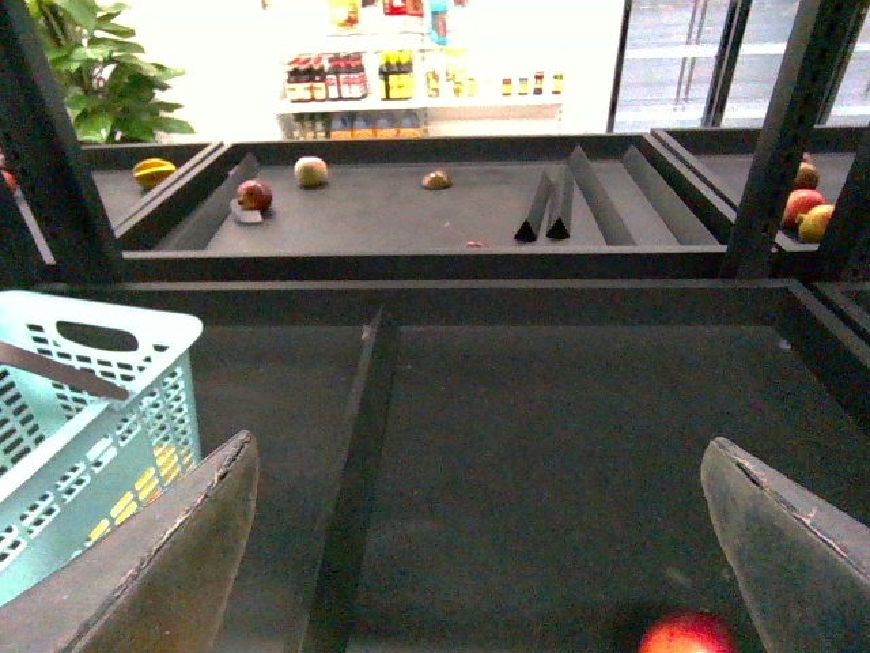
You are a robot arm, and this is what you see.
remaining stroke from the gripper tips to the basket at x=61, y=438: 8.1 in
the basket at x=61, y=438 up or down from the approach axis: down
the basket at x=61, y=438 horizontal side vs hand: left
